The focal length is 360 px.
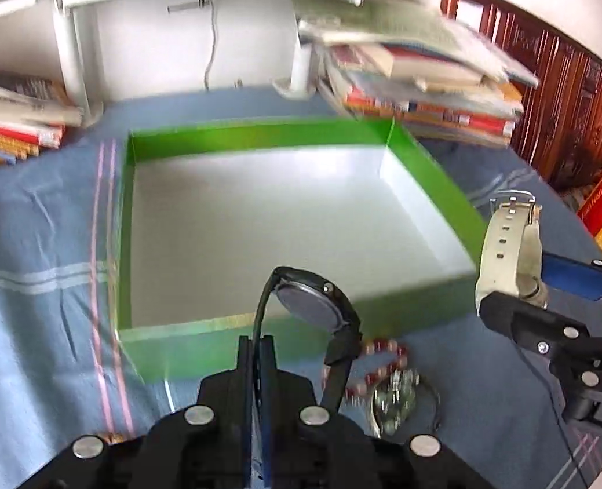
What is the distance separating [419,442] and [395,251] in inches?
10.85

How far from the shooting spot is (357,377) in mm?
243

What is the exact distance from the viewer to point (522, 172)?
0.499m

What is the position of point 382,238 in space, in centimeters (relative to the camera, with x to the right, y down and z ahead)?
(8.0, -0.6, 34.2)

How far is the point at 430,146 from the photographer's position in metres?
0.464

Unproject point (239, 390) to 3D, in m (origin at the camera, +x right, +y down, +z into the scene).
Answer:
(-0.016, 0.039, 0.089)

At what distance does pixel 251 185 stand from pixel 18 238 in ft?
0.817

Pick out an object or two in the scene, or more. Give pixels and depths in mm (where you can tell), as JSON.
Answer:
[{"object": "black watch", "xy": [314, 302], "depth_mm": 134}, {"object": "red bead bracelet", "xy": [380, 360]}, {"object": "green box", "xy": [195, 345], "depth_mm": 184}, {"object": "bangle", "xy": [398, 397]}]

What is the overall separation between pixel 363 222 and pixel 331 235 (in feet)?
0.137

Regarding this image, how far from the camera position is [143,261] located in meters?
0.277

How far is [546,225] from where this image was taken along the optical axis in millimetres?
415

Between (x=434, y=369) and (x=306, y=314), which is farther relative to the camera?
(x=434, y=369)

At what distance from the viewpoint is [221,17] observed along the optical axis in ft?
1.543

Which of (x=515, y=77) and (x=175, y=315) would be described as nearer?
(x=175, y=315)

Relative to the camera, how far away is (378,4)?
0.407 metres

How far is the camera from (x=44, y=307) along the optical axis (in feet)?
0.761

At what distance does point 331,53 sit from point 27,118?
401 mm

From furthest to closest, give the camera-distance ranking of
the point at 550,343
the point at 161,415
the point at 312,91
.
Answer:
the point at 312,91, the point at 161,415, the point at 550,343
